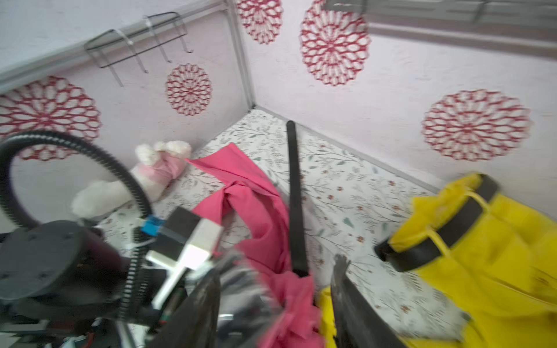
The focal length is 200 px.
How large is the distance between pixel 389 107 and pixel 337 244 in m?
0.370

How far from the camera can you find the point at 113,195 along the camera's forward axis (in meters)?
0.520

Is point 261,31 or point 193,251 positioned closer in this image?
point 193,251

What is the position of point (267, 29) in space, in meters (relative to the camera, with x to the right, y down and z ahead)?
(-0.030, -0.436, 0.645)

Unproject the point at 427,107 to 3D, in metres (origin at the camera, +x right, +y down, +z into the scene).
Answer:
(0.369, -0.143, 0.474)

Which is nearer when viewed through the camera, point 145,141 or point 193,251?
point 193,251

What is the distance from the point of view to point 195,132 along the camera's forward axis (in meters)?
0.787

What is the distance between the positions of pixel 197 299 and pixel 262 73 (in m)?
0.819

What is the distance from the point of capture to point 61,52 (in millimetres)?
428

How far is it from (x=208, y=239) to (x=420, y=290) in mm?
459

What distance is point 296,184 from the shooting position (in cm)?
58.4

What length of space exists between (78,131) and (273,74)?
613 millimetres

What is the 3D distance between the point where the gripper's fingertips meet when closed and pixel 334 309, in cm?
2.9

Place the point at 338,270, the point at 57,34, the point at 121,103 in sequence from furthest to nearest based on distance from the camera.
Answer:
the point at 121,103 > the point at 57,34 > the point at 338,270

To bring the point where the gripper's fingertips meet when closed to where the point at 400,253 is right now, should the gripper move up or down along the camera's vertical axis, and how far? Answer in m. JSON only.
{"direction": "down", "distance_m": 0.099}

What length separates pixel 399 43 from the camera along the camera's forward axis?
440mm

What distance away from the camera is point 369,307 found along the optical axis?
7.0cm

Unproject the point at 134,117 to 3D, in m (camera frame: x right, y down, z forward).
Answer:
(-0.435, -0.153, 0.598)

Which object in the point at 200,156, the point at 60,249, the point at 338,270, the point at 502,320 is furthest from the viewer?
the point at 200,156

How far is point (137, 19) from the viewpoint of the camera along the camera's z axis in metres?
0.514

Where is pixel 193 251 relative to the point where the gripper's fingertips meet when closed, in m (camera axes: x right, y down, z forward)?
(-0.073, 0.015, 0.075)

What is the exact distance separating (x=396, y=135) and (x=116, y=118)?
0.813m

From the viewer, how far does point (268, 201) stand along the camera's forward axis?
53.2 cm

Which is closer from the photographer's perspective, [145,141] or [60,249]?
[60,249]

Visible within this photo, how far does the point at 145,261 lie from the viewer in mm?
193

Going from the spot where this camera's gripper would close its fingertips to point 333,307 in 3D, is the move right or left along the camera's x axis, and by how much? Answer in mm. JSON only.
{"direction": "right", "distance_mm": 26}

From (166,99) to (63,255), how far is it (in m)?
0.601
